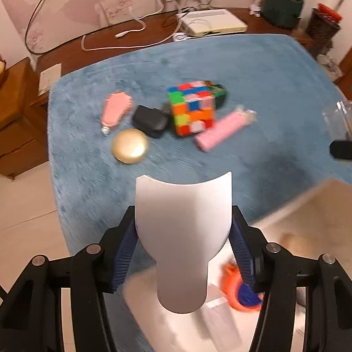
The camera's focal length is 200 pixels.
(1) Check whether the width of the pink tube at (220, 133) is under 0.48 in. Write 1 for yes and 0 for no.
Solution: 0
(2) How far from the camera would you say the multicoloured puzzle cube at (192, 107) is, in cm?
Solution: Close to 25.4 cm.
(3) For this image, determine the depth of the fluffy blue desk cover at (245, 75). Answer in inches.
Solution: Roughly 14.0 in from the viewpoint.
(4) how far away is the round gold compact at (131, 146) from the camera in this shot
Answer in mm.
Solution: The round gold compact at (131, 146) sits about 274 mm away.
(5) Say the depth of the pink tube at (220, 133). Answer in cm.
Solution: Estimated at 28.6 cm.
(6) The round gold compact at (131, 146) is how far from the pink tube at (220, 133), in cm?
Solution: Around 13.1 cm, point to point.
